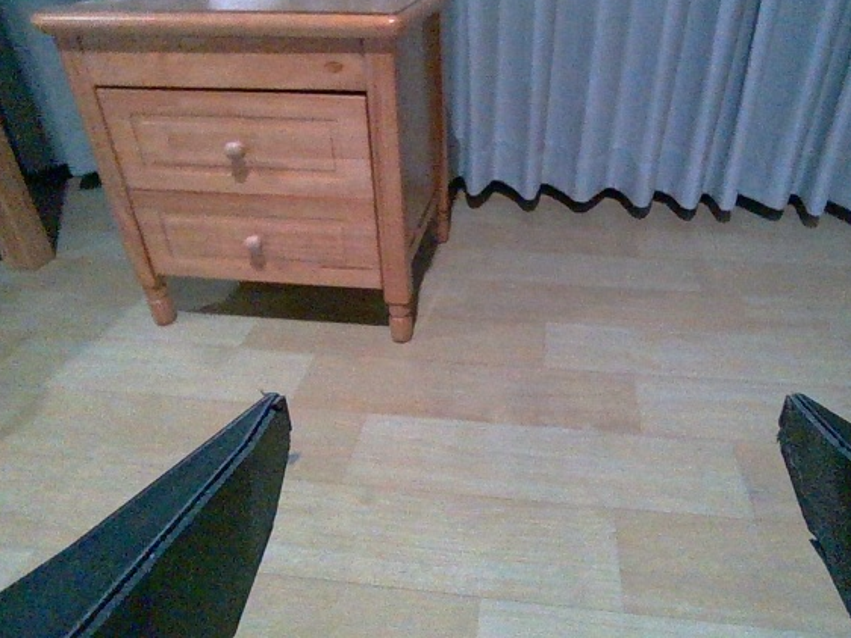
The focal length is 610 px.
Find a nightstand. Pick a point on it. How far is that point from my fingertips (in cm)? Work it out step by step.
Where the fingertips would meet: pixel (529, 416), depth: about 10.0 cm
Nightstand: pixel (264, 126), depth: about 78.8 cm
Ahead = object depth - fingertip depth = 78.8 - 10.0 = 68.8 cm
Right of the fingertips: about -29.3 cm
Down from the fingertips: about -22.5 cm
Distance = sqrt(ahead^2 + right^2 + down^2) = sqrt(68.8^2 + (-29.3)^2 + (-22.5)^2) = 78.1 cm
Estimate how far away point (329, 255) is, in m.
0.861
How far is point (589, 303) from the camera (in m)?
1.093
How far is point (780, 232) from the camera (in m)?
1.326
